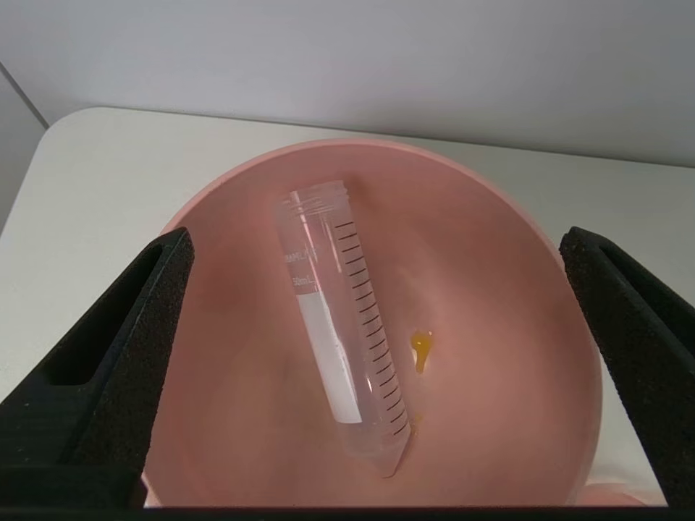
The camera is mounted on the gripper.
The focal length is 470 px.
**What distance is the orange drop from the camera at? A rough figure will do. Say it as you would aloud.**
two hundred thirteen millimetres

**distance from point (462, 327) to point (343, 478)? A rough figure will do. Say it as you would aloud.**
eighty millimetres

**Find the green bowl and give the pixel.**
not in view

**Depth estimate for the pink bowl located at (518, 238), please. A rough figure will do. Say it as you would aloud.**
one hundred seventy millimetres

**what depth is point (445, 264) at
A rough figure will do. Say it as you would aloud.**
two hundred three millimetres

